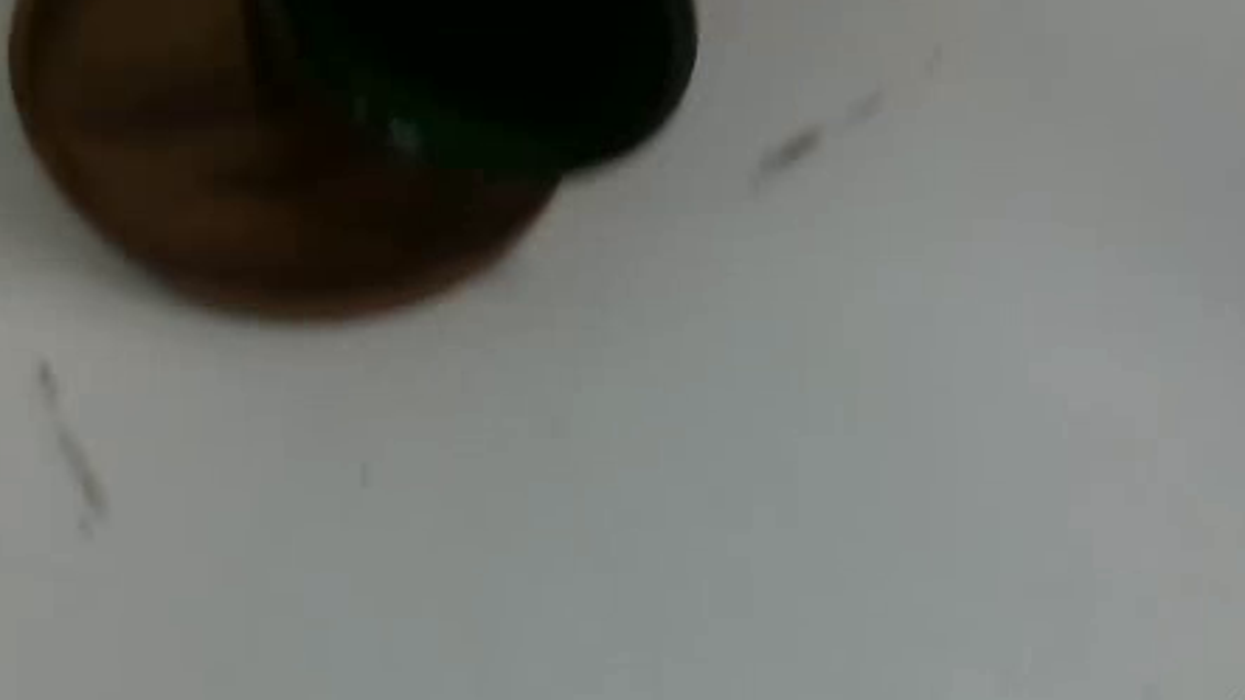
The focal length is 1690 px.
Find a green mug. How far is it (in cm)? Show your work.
Location: (507, 37)
Edge pixels: (279, 37), (695, 37)
Size in the image = 695 - 279 = 416 px
Physical size ≈ 9.1 cm
Distance = focal length * physical size / size in the image = 1690 * 9.1 / 416 = 37.0 cm
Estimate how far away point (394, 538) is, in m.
0.397
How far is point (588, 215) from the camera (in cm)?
43.6
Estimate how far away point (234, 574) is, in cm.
38.9
